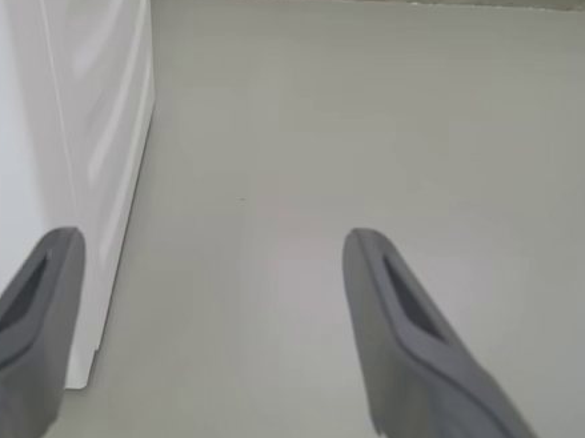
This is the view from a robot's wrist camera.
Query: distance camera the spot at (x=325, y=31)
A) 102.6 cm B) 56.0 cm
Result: A)
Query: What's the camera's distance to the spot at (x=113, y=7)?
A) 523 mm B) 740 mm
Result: A)
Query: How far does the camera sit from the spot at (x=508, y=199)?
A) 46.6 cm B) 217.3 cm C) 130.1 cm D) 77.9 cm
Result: D)
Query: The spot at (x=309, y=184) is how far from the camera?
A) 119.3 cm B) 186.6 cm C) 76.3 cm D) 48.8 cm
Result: C)
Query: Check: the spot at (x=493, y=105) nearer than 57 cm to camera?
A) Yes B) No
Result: B)
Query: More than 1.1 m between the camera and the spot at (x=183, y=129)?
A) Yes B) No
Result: B)
